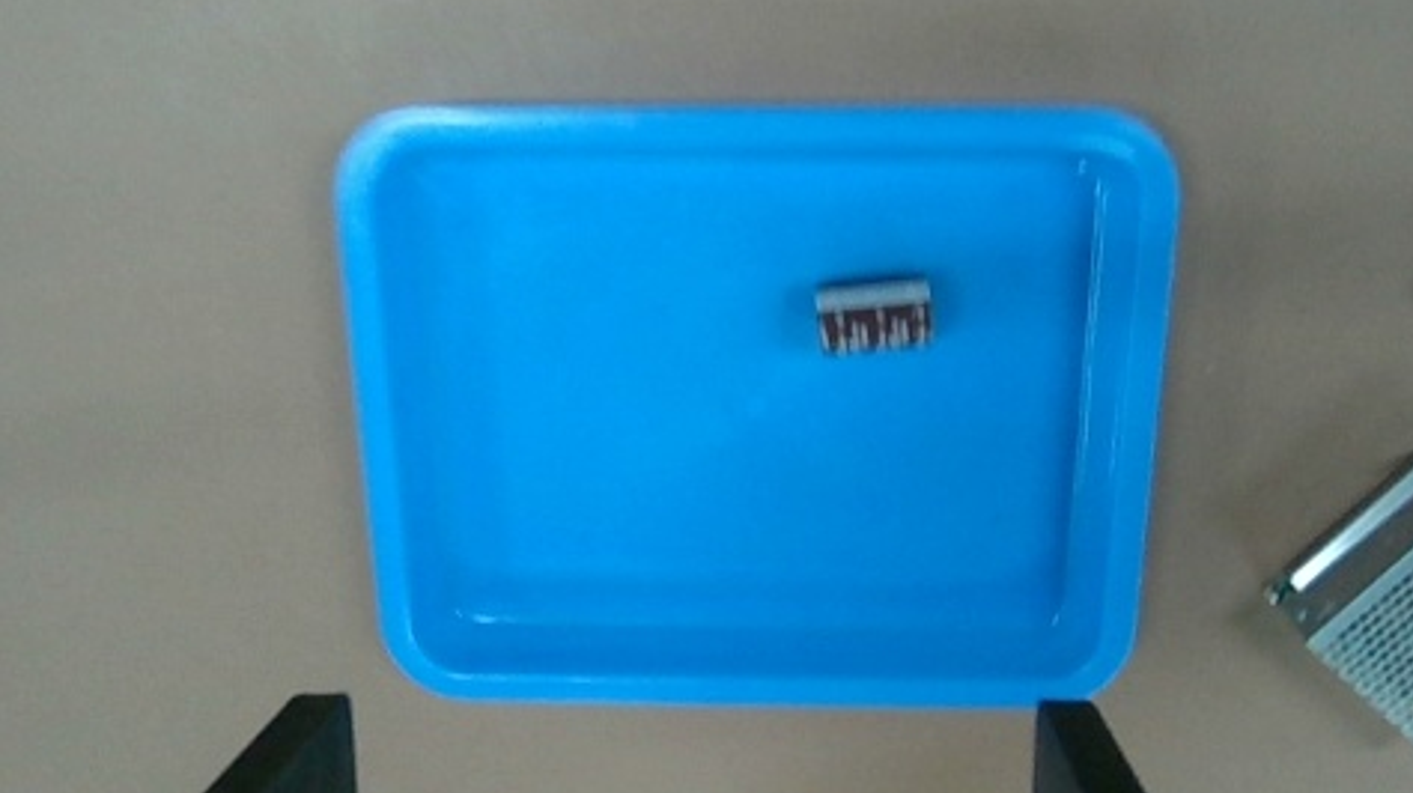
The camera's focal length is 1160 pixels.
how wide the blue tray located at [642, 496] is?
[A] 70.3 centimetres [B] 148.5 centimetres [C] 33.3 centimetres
C
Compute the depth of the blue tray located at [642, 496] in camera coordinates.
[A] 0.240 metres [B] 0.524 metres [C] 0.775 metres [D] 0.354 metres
B
